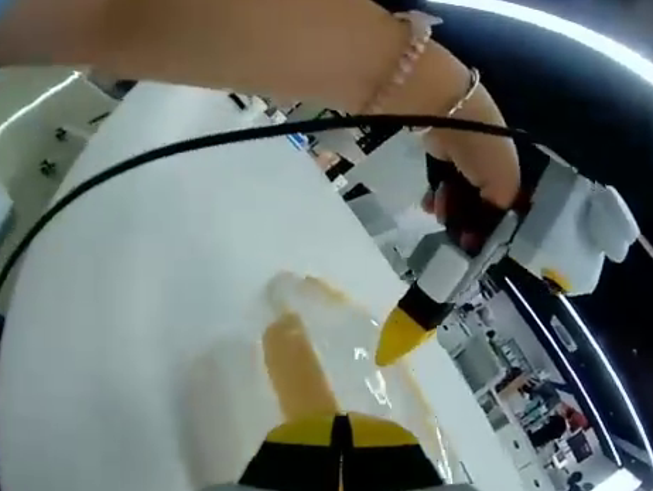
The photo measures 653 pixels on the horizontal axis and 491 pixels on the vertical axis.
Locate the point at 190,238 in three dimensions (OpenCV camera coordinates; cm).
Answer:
(-13.1, -1.0, 26.6)

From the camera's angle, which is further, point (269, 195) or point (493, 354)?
point (493, 354)

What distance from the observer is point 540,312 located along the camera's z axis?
4.155 meters

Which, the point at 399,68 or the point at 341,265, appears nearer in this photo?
the point at 399,68

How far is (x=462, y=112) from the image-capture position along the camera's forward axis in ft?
0.454

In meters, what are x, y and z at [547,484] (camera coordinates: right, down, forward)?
(2.021, 2.090, 1.439)

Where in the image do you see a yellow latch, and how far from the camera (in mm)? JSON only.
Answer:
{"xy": [296, 365], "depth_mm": 144}

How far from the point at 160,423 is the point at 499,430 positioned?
248.8cm

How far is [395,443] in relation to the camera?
7.7cm

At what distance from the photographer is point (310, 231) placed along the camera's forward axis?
634mm

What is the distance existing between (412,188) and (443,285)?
310.0 centimetres

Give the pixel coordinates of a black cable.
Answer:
(150, 157)

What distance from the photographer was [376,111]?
0.142m

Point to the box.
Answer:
(359,365)

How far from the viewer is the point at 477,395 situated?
1.743 meters

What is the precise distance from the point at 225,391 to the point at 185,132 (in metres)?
0.434

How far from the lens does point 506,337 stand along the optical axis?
15.458 ft

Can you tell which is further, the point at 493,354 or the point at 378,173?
the point at 378,173

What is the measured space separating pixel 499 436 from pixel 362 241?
6.372 feet

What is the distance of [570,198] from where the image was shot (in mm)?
122
